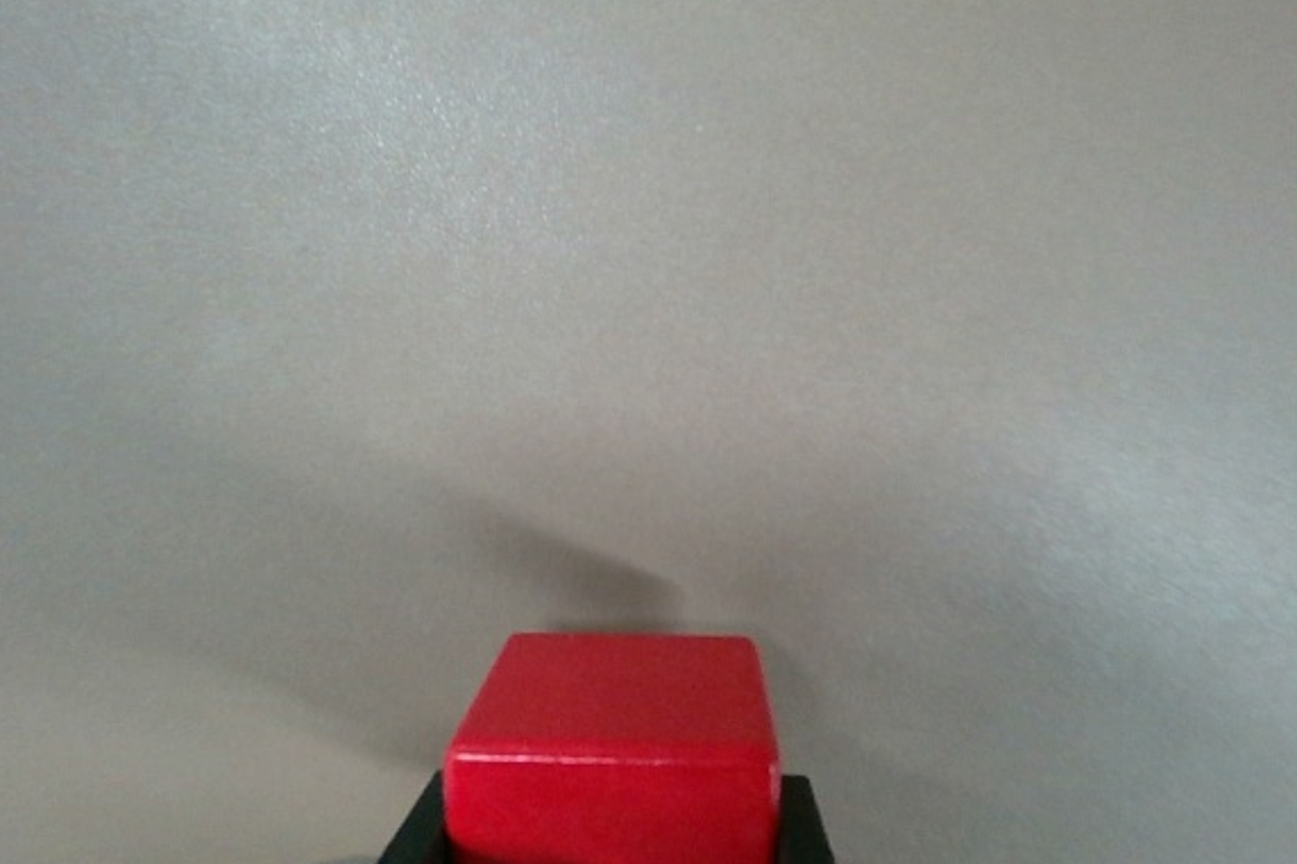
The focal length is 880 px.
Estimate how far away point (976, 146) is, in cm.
17.8
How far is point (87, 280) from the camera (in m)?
0.183
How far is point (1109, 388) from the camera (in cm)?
18.8
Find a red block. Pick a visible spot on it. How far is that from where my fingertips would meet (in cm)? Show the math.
Where the fingertips would meet: pixel (620, 856), depth ≈ 16.4 cm
Red block: pixel (606, 819), depth ≈ 12.8 cm
Forward = object depth - fingertip depth = 12.8 - 16.4 = -3.6 cm
Right of the fingertips ≈ 0.0 cm
Down from the fingertips ≈ -1.9 cm
Total distance = √(forward² + right² + down²) = √((-3.6)² + 0.0² + (-1.9)²) = 4.1 cm
